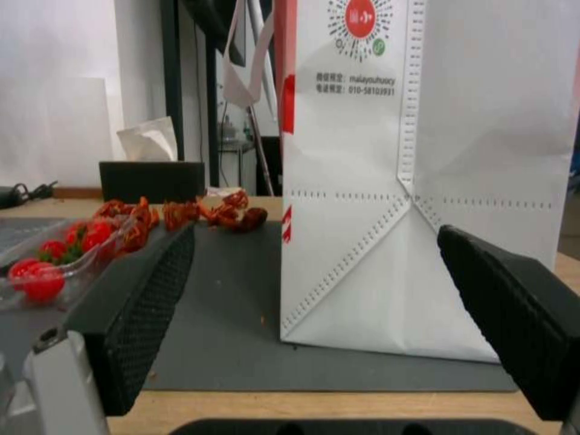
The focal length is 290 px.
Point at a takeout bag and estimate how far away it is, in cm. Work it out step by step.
Location: (423, 181)
Opposite edges: (283, 181), (567, 181)
Size in the image = 567 - 283 = 284 px
Physical size ≈ 20.5 cm
Distance from the camera = focal length × physical size / size in the image = 290 × 20.5 / 284 = 20.9 cm
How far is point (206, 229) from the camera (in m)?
0.530
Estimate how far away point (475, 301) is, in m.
0.101
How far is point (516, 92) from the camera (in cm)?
20.0
